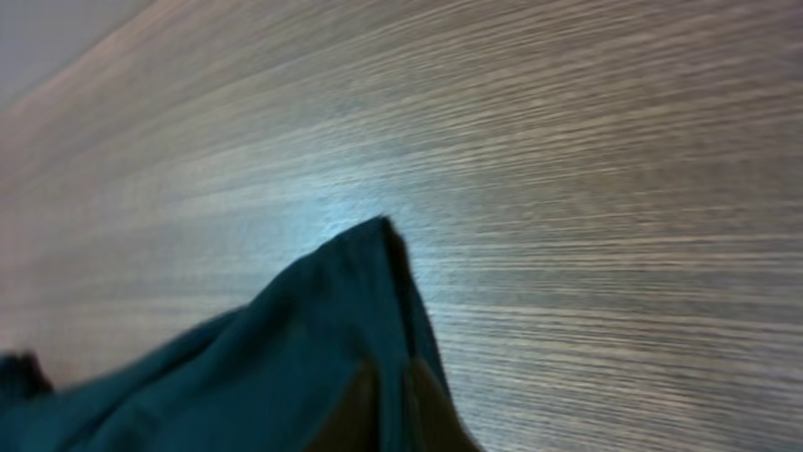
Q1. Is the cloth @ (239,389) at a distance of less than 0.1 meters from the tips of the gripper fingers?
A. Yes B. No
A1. B. No

